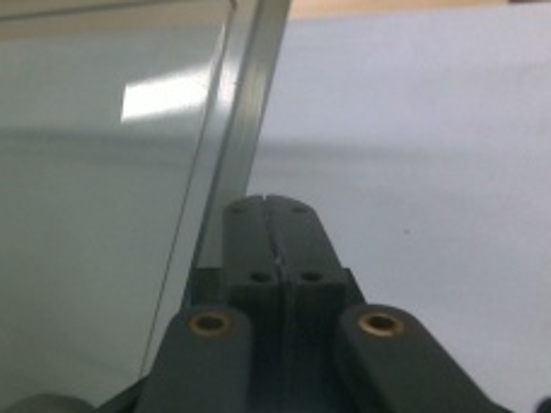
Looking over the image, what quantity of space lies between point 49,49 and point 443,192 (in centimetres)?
13.7

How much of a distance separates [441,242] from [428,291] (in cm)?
1.4

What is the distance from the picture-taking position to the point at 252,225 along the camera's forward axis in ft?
0.321

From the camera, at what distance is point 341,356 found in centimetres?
7.0

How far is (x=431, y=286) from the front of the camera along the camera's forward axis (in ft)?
0.442

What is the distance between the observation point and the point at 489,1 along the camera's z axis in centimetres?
21.1

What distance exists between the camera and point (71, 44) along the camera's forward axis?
0.173 metres

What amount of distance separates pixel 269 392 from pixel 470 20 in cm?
14.9

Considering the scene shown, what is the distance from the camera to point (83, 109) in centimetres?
16.4

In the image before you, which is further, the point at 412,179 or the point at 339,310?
the point at 412,179

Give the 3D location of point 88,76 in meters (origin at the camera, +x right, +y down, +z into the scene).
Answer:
(-0.062, -0.043, 0.167)

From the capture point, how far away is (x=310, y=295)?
0.258ft

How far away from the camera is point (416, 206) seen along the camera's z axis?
0.149m

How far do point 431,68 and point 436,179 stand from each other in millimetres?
44

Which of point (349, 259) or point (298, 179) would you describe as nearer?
point (349, 259)

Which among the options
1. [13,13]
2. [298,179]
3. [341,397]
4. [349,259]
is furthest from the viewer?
[13,13]

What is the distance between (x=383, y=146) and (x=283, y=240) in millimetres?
81

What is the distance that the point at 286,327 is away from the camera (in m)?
0.079

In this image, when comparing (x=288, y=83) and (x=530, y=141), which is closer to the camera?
(x=530, y=141)

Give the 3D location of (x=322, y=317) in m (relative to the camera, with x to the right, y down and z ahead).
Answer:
(0.007, 0.017, 0.079)

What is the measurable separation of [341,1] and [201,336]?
0.210 meters

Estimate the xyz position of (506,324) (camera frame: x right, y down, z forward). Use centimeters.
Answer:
(5.1, 2.7, 12.4)

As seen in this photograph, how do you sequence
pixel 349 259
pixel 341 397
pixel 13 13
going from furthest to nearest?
pixel 13 13, pixel 349 259, pixel 341 397
